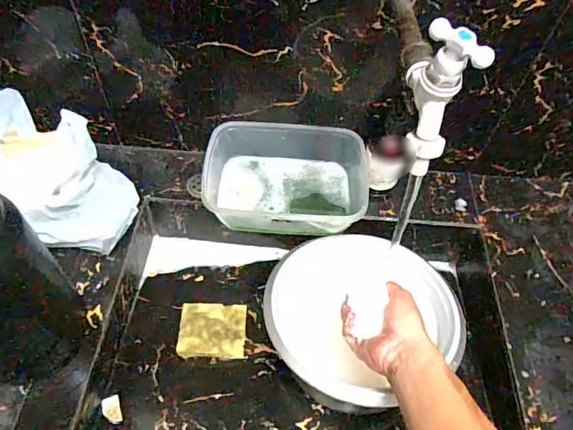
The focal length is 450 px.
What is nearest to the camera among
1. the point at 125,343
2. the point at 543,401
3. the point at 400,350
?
the point at 400,350

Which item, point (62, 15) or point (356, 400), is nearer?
point (356, 400)

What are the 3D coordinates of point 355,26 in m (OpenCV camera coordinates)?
(0.085, -0.233, 0.552)

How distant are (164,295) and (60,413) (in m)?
0.231

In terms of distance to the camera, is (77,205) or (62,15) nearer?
(62,15)

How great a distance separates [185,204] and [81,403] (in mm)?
313

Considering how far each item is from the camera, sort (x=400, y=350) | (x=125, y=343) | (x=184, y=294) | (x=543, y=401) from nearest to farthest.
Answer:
(x=400, y=350), (x=543, y=401), (x=125, y=343), (x=184, y=294)

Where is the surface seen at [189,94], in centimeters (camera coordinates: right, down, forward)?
(-14.1, -17.5, 65.0)

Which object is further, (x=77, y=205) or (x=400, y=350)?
(x=77, y=205)

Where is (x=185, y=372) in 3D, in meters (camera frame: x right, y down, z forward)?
(-0.146, 0.227, 0.643)

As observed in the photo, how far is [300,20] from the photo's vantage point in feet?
1.808

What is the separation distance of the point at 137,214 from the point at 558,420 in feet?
2.043

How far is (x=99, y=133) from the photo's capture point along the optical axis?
0.713 meters

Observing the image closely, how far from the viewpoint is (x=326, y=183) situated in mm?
706

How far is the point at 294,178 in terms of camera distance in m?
0.712

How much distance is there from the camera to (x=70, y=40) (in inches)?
23.10

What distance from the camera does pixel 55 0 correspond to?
0.542m

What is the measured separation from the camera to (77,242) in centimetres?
60.1

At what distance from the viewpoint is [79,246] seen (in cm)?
60.3

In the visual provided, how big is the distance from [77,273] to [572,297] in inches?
27.39

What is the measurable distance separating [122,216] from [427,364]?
1.500 feet

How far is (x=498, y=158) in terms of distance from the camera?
2.346 ft

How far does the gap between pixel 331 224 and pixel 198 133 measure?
0.253m
